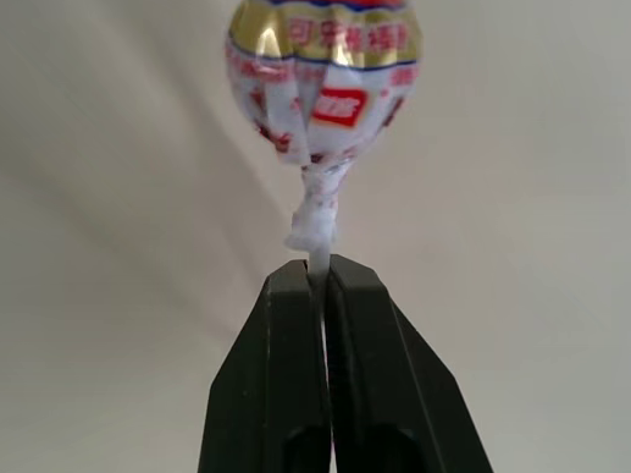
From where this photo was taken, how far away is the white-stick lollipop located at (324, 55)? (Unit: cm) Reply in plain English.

Relative to the camera, the white-stick lollipop located at (324, 55) sits at a depth of 7 centimeters.

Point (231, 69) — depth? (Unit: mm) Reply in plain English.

Point (231, 69) appears at a camera distance of 79 millimeters.

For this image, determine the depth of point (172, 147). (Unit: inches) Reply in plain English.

Relative to the camera, point (172, 147) sits at a depth of 5 inches.

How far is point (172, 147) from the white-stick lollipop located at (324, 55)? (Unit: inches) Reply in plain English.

The actual distance between point (172, 147) and the white-stick lollipop located at (324, 55) is close to 2 inches.

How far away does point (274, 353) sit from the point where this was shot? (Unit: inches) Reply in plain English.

Point (274, 353) is at a depth of 3 inches.

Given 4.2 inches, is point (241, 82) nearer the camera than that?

Yes.

